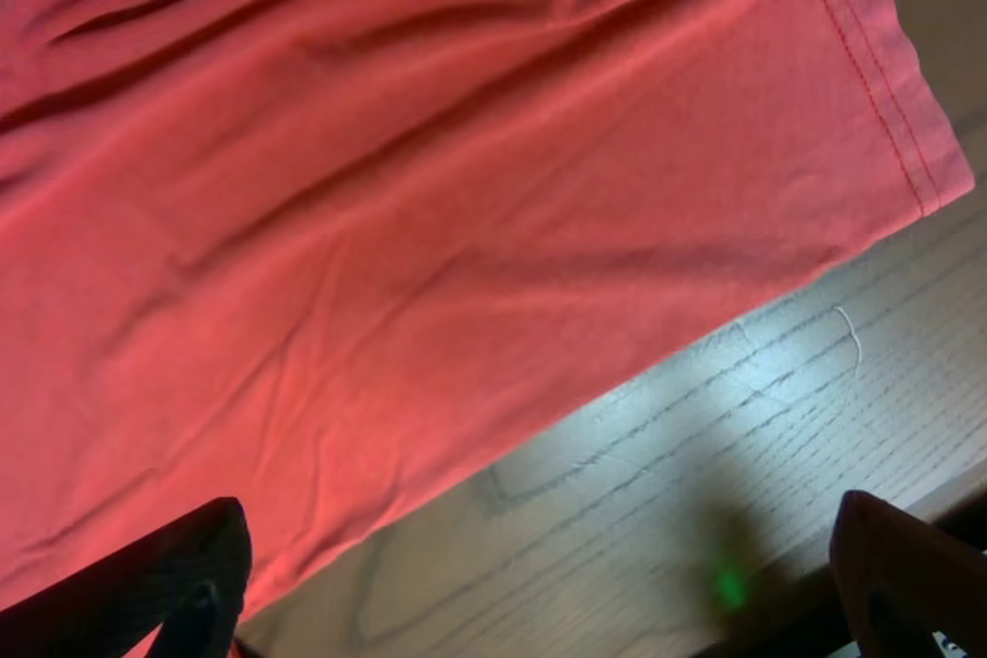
Question: Give the fingertip-relative position of the red fabric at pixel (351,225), gripper frame. Answer in centimeters.
Answer: 7.5 cm left, 0.9 cm up and 16.2 cm forward from the fingertips.

